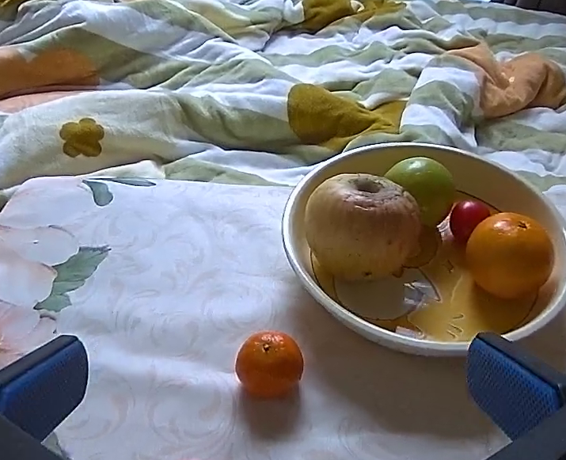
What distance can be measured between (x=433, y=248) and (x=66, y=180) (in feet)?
0.97

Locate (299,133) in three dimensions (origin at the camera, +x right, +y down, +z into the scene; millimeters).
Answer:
(23, -132, 807)

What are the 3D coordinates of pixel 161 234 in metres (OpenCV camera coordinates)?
(-0.086, 0.004, 0.417)

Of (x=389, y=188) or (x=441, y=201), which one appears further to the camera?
(x=441, y=201)

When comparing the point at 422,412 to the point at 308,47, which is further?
the point at 308,47

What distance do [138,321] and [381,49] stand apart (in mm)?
812

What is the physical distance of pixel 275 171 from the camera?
0.77 metres

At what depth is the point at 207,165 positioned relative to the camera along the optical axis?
78.2 cm

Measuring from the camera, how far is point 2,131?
2.561 feet

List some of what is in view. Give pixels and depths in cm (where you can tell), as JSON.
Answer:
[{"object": "small tangerine", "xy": [269, 363], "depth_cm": 30.4}, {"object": "small red fruit", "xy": [469, 217]}, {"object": "large orange", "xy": [510, 253], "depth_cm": 33.8}, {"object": "wrinkled brown apple", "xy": [362, 226], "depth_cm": 33.4}, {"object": "rumpled striped duvet", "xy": [196, 80], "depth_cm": 90.5}, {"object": "green apple", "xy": [423, 187], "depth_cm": 38.3}]

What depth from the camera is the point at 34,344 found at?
0.34 metres

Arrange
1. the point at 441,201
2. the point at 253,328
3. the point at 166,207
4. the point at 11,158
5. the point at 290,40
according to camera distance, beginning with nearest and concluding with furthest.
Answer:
the point at 253,328 → the point at 441,201 → the point at 166,207 → the point at 11,158 → the point at 290,40

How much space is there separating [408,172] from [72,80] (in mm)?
693

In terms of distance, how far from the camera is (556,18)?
4.071ft

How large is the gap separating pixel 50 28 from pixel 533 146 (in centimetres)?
80.5

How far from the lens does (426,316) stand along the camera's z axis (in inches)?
13.93

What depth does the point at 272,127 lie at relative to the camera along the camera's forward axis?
2.654 ft

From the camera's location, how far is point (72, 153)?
30.24 inches
